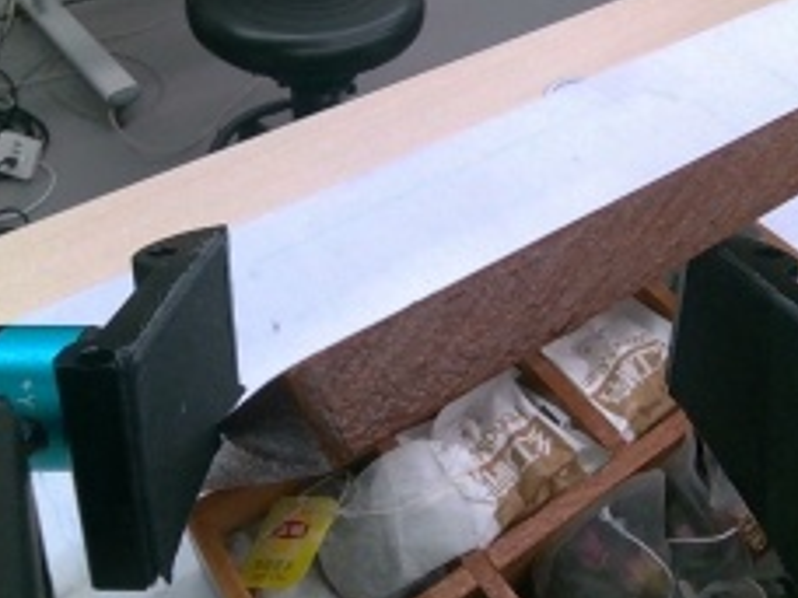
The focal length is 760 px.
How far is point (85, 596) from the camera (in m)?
0.26
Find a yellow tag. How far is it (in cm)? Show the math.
Position in the image: (292, 529)
Opposite edges: (264, 587), (311, 497)
Size in the image = sqrt((311 - 264)^2 + (587 - 497)^2) = 102 px
Physical size: about 2.9 cm
Depth = focal length * physical size / size in the image = 760 * 2.9 / 102 = 21.6 cm
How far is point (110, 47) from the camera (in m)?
1.67
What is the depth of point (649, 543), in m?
0.23
